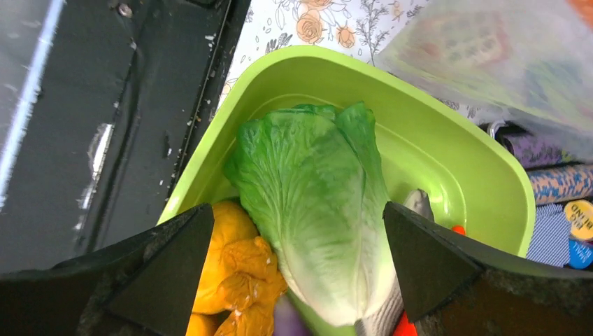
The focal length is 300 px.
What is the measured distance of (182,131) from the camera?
10.73 inches

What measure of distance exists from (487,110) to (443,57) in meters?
0.102

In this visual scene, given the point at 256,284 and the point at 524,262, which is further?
the point at 256,284

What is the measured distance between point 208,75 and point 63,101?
0.120 metres

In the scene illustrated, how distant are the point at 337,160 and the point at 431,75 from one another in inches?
8.24

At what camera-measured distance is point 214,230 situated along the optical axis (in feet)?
0.763

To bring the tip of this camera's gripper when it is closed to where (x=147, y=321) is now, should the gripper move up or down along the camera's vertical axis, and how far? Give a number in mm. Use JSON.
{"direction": "down", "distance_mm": 25}

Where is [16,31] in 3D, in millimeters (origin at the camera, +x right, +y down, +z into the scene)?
(-225, -111, 239)

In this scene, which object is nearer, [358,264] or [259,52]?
[358,264]

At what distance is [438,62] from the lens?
31.8 cm

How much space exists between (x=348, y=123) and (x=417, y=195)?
0.104m

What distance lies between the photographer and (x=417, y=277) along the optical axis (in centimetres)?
10.7

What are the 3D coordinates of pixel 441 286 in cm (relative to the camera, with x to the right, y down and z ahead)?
(4.2, 3.4, 9.0)

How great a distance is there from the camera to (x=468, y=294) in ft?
0.246

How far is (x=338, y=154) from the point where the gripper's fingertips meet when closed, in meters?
0.063

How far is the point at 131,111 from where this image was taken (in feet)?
0.856

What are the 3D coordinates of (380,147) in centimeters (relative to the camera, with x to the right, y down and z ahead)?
(8.2, -2.5, 30.9)

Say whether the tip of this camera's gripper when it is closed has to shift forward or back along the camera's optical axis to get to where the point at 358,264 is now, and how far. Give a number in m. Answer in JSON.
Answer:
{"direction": "forward", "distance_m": 0.062}

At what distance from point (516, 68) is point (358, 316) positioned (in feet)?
1.157

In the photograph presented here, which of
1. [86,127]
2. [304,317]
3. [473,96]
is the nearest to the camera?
[86,127]

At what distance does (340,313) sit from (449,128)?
171 millimetres

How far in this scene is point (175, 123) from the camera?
270mm

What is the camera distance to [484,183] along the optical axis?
28.3 cm

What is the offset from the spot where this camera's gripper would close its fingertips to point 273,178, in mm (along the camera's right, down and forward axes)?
(-17, -13, 65)

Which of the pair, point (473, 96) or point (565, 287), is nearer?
point (565, 287)

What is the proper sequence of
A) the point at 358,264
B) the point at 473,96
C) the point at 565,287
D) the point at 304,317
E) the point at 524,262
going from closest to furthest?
the point at 565,287, the point at 524,262, the point at 358,264, the point at 304,317, the point at 473,96

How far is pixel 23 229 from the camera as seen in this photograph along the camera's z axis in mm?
244
